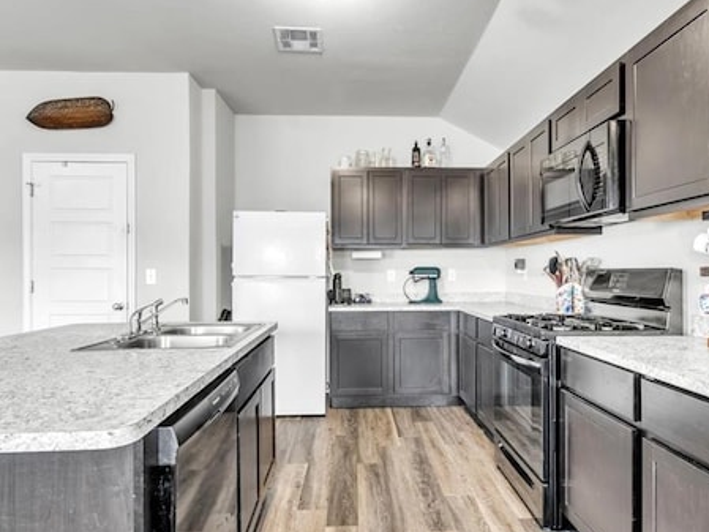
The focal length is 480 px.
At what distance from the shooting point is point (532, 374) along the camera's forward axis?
7.28 feet

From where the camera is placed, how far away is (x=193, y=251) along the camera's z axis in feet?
13.1

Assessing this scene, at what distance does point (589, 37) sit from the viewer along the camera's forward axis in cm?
250

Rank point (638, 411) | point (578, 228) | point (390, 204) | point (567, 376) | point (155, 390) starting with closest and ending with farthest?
point (155, 390), point (638, 411), point (567, 376), point (578, 228), point (390, 204)

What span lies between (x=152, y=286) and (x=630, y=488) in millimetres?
3468

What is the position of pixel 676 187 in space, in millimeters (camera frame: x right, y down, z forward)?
(1167, -284, 1680)

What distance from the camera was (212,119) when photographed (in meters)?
4.18

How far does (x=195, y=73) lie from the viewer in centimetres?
386

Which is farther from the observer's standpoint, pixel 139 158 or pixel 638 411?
pixel 139 158

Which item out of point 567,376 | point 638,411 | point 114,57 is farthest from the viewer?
point 114,57

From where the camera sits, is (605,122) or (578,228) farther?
(578,228)

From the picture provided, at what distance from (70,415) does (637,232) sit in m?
2.66

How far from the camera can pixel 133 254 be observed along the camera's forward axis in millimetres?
3856

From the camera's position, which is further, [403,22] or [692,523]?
[403,22]

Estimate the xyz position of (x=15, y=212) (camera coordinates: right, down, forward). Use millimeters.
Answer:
(-2628, -411, 3880)

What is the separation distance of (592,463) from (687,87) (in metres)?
1.41

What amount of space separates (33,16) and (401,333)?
11.0 ft

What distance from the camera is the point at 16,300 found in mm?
3883

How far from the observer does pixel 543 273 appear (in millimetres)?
3804

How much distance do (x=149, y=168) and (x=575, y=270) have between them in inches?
129

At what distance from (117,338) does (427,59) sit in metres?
2.76

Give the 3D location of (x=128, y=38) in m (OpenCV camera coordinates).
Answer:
(-1.50, -1.52, 3.33)

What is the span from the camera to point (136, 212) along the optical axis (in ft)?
12.7
